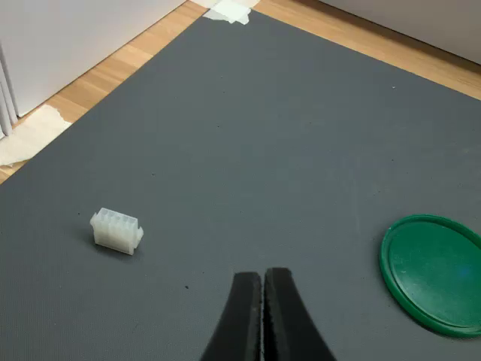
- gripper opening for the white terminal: 31 mm
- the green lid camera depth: 300 mm
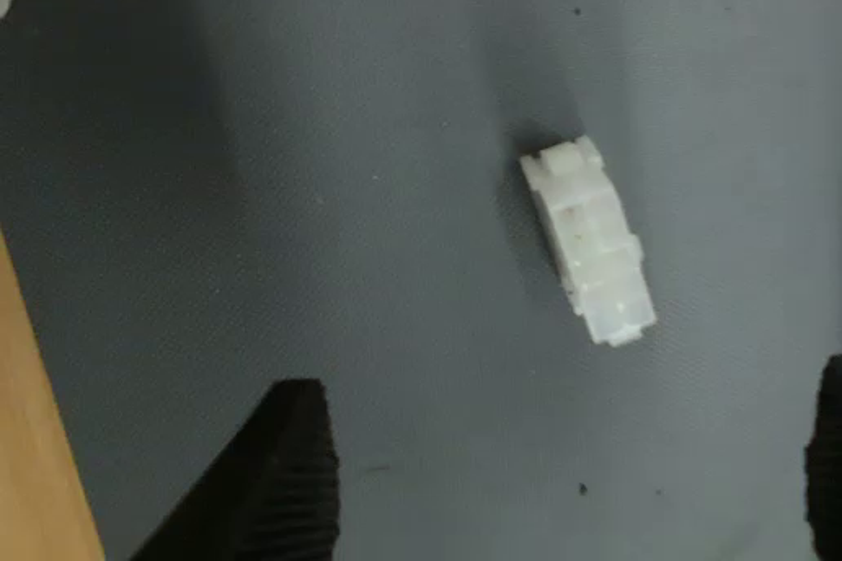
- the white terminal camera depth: 139 mm
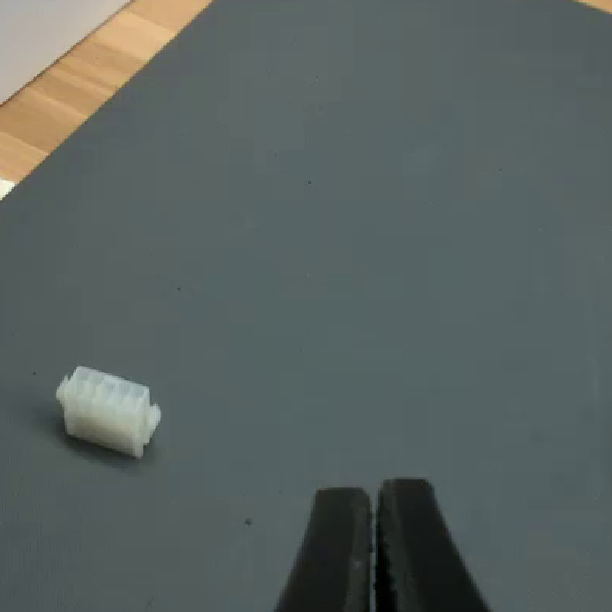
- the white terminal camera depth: 275 mm
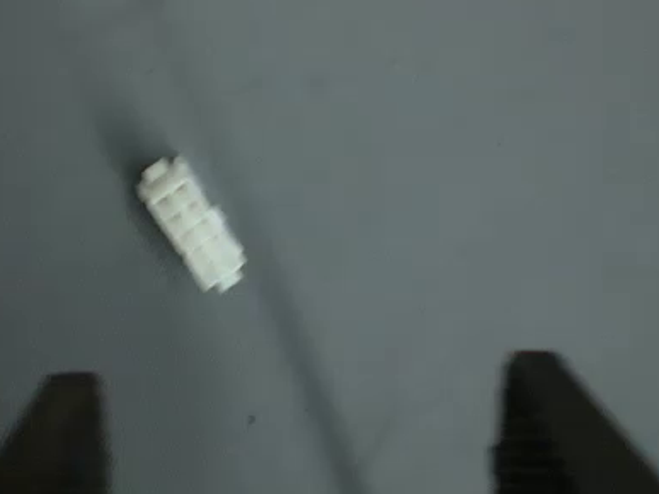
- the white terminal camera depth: 215 mm
